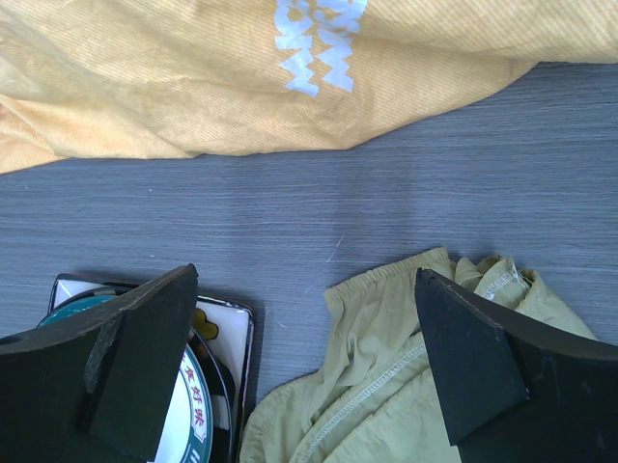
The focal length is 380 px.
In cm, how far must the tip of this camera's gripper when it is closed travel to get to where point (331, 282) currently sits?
17.2

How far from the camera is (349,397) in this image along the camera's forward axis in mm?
286

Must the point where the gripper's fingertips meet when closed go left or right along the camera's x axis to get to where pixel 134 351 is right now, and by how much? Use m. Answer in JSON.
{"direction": "left", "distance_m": 0.043}

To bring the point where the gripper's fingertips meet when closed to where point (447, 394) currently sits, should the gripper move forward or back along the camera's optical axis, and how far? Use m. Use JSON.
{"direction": "back", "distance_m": 0.035}

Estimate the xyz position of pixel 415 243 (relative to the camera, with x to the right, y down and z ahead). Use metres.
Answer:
(0.085, 0.010, 0.304)

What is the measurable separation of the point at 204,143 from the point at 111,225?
140 mm

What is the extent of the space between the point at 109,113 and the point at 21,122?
0.388 ft

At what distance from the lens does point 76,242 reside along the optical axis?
0.382 m

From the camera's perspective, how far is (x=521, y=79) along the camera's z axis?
0.966ft

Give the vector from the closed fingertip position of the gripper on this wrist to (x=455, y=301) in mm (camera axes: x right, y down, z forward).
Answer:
(44, 2, -41)

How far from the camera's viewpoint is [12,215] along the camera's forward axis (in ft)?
1.327

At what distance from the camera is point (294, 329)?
1.059 feet

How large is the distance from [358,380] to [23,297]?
0.360m

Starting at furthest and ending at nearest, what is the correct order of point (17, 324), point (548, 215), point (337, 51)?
point (17, 324), point (548, 215), point (337, 51)

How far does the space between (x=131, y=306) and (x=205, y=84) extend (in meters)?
0.226

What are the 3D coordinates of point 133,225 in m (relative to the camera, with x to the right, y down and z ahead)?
(-0.173, -0.006, 0.368)

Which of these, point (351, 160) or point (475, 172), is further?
point (351, 160)

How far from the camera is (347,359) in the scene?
10.54 inches

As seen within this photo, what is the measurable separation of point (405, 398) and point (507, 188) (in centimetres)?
17.7

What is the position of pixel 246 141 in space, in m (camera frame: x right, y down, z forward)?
(-0.052, -0.074, 0.311)

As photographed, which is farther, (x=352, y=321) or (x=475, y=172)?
(x=475, y=172)

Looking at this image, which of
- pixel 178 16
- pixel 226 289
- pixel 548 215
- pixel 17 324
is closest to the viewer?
pixel 178 16

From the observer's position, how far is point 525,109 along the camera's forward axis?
0.292 meters

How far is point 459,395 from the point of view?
0.106m

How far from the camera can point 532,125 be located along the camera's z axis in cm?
29.0

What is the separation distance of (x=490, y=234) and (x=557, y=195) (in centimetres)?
5.7
